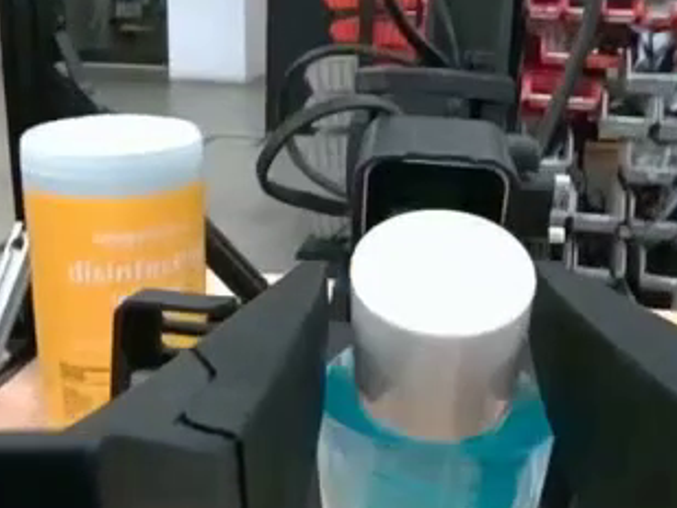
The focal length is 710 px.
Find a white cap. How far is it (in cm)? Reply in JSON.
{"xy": [439, 263], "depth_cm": 8.8}
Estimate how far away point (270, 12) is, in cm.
472.6
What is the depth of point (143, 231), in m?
0.407
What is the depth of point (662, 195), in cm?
207.0
